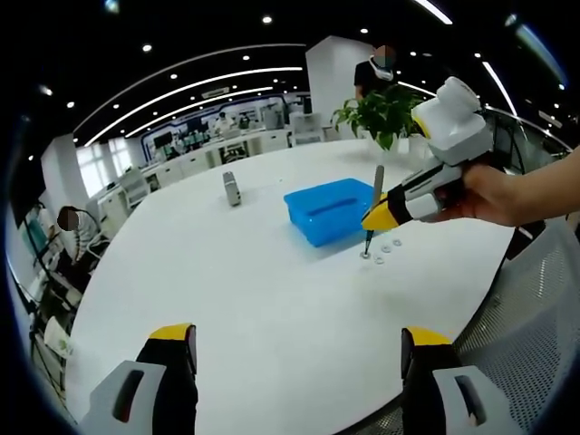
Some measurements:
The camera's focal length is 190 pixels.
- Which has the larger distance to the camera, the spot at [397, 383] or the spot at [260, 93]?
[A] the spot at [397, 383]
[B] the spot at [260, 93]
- [B]
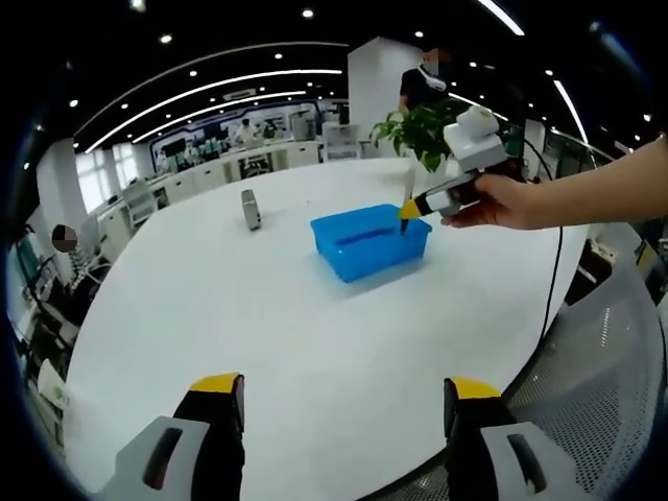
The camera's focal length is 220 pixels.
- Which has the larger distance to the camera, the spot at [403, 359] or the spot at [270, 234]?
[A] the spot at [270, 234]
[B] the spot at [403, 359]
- [A]
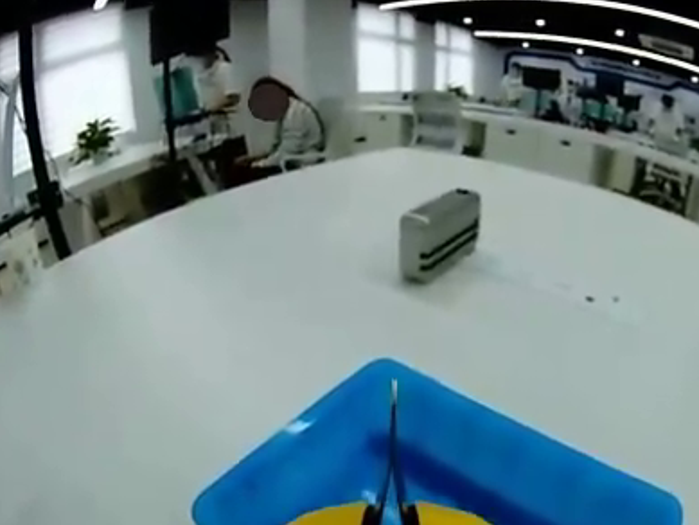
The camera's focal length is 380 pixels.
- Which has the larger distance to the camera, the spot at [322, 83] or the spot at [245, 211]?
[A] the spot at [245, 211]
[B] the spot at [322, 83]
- [B]
